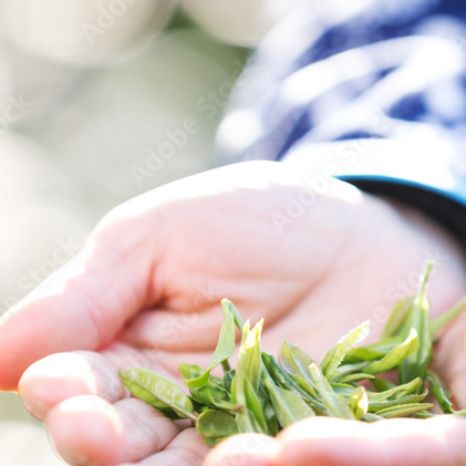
how long the green tea leaf at (423, 328) in real life
=> Approximately 1.3 in.
